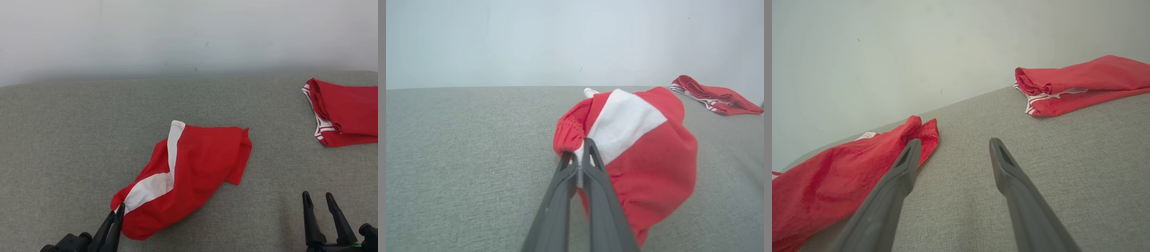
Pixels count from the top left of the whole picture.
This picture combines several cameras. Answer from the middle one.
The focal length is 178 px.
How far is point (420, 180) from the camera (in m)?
0.180
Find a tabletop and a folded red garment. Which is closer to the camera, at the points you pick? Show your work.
Tabletop: at (434, 146), depth ≈ 21.7 cm
Folded red garment: at (715, 98), depth ≈ 42.8 cm
Compare the depths: 21.7 < 42.8
Closer: tabletop
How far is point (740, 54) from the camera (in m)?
0.776
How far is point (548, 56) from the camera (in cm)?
55.6
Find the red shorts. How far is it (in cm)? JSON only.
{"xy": [654, 164], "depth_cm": 12.5}
